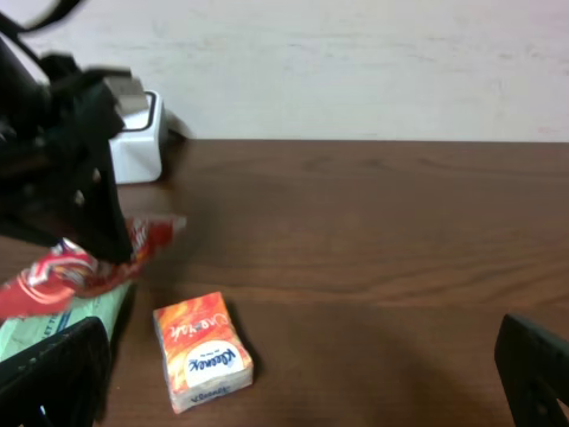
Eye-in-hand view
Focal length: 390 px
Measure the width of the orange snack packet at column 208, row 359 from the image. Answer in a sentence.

The orange snack packet at column 208, row 359 has a width of 4.8cm.

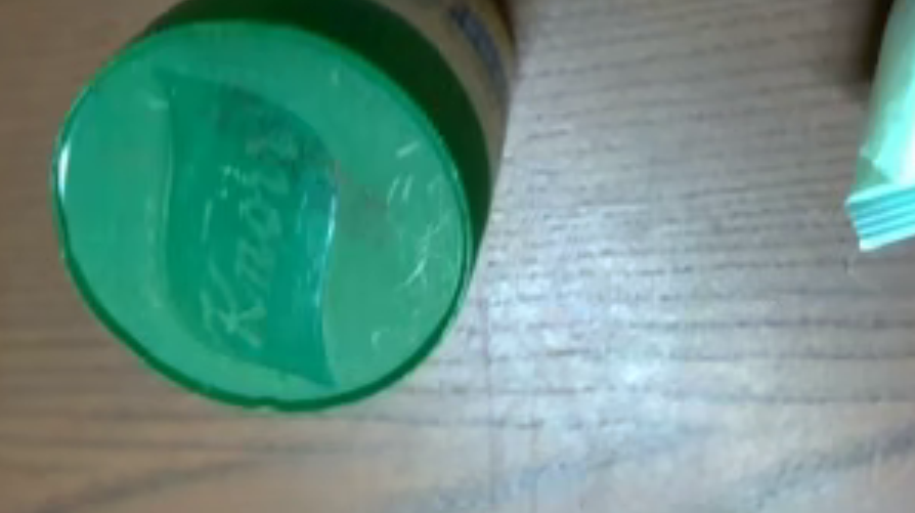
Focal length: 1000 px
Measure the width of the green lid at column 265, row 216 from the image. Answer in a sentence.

The green lid at column 265, row 216 has a width of 6.2cm.

